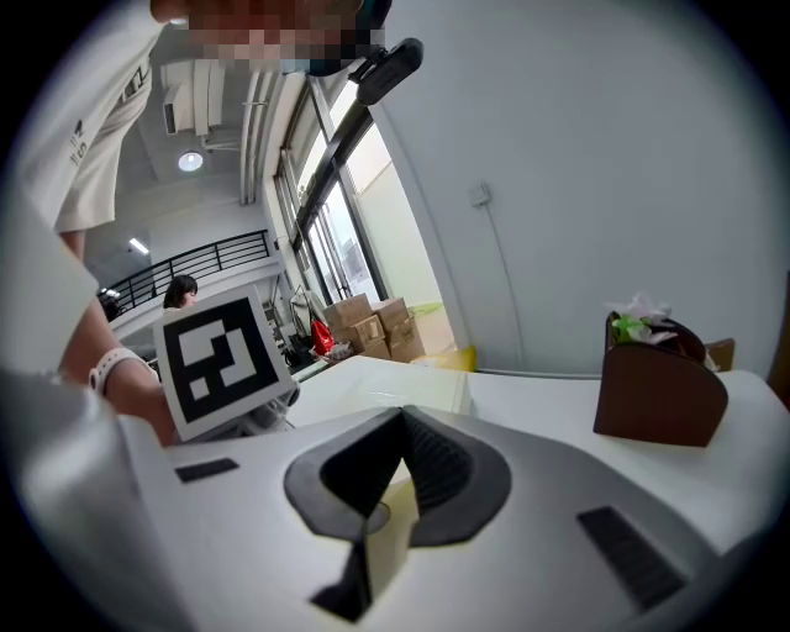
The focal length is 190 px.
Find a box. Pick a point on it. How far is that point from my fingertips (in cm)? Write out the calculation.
Where the fingertips would meet: at (389, 400), depth ≈ 10.7 cm
Box: at (352, 310), depth ≈ 118.6 cm
Forward = object depth − fingertip depth = 118.6 − 10.7 = 107.9 cm
Right of the fingertips ≈ -31.0 cm
Down from the fingertips ≈ -6.9 cm
Straight-line distance = √(forward² + right² + down²) = √(107.9² + (-31.0)² + (-6.9)²) = 112.5 cm
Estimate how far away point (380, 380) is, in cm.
50.6
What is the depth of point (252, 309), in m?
0.084
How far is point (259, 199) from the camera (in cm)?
384.6
